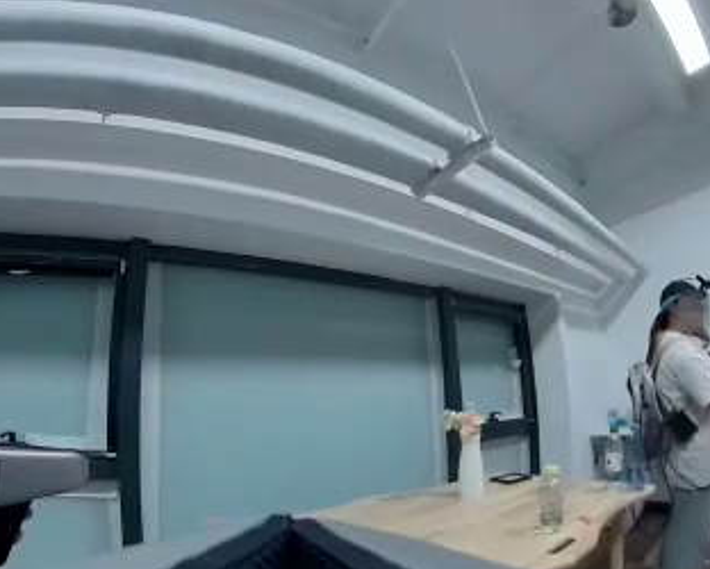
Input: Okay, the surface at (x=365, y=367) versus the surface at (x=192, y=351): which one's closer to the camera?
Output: Pretty sure it's the surface at (x=192, y=351).
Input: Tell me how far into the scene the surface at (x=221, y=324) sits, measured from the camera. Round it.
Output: Roughly 1.4 meters from the viewpoint.
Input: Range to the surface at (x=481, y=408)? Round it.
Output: It's 2.2 meters away.
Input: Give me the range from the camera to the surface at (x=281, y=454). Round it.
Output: Maybe 1.4 meters.
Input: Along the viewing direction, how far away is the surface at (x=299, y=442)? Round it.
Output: The depth is 1.4 meters.
